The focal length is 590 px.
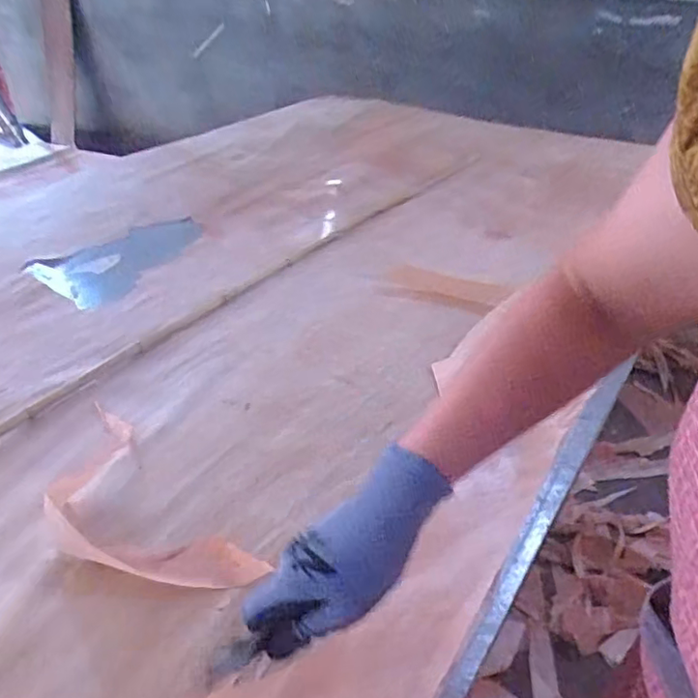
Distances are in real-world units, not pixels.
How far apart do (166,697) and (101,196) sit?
98.0cm

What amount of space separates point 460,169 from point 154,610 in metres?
1.199

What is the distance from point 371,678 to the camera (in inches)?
17.76

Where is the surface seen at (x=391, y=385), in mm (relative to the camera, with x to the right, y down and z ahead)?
(52, 45, 731)

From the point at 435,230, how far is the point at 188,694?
0.948 m

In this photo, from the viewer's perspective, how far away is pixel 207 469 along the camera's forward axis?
61.9 centimetres

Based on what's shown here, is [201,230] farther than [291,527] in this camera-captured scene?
Yes

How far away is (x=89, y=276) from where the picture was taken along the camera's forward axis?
92.5 centimetres

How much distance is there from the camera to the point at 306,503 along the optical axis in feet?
1.903

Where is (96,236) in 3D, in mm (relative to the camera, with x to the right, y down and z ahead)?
(-484, -216, 1130)

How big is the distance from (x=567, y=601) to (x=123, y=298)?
3.583ft

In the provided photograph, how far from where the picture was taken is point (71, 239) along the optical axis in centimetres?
110.3

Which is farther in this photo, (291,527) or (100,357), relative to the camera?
(100,357)

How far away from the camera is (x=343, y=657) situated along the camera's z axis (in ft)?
1.495

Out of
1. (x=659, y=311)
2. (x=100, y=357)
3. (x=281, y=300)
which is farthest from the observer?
(x=281, y=300)

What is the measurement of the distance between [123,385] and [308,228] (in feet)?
1.716

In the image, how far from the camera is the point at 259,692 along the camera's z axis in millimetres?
429

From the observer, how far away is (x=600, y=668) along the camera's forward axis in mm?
1173

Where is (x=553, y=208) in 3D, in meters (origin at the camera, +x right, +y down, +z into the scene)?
(0.441, -0.303, 1.272)

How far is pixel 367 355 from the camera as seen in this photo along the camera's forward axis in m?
0.779

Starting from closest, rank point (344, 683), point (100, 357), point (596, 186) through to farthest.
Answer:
point (344, 683)
point (100, 357)
point (596, 186)

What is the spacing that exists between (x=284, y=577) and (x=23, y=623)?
24.9cm

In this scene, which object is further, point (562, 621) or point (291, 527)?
point (562, 621)
